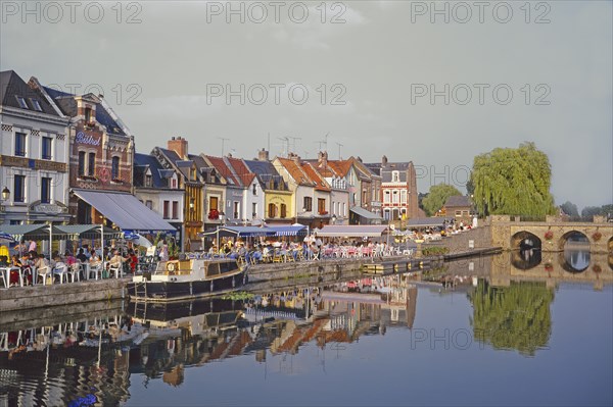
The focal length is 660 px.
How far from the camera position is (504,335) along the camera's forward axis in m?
24.9

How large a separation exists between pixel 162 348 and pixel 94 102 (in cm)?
2206

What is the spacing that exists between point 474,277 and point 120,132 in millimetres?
26637

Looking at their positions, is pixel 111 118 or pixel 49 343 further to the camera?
pixel 111 118

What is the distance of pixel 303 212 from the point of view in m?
59.7

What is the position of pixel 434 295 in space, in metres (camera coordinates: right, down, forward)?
(7.22, 5.18, 37.09)

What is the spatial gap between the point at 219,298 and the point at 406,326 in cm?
968

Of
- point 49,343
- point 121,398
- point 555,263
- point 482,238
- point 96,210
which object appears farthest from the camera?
point 482,238

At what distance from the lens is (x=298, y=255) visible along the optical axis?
45.1 meters

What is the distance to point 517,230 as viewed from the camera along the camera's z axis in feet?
250

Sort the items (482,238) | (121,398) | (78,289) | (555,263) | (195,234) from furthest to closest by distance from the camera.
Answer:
(482,238), (555,263), (195,234), (78,289), (121,398)

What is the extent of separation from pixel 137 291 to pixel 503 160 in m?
54.9

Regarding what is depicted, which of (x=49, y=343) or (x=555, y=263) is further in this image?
(x=555, y=263)

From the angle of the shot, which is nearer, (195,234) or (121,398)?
(121,398)

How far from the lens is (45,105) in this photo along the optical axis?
35.8 meters

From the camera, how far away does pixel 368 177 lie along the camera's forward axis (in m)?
74.9

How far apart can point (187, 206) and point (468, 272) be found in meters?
22.4

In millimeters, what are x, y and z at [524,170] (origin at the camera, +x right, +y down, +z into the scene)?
(24348, -3649, 73500)

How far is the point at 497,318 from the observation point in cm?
2884

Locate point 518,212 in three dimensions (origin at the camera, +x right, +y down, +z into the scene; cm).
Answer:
(2407, 104, 7475)

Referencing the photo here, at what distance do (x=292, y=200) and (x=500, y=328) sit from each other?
34.1m

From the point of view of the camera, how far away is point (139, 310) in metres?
27.3

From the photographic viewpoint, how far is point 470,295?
37.5 metres
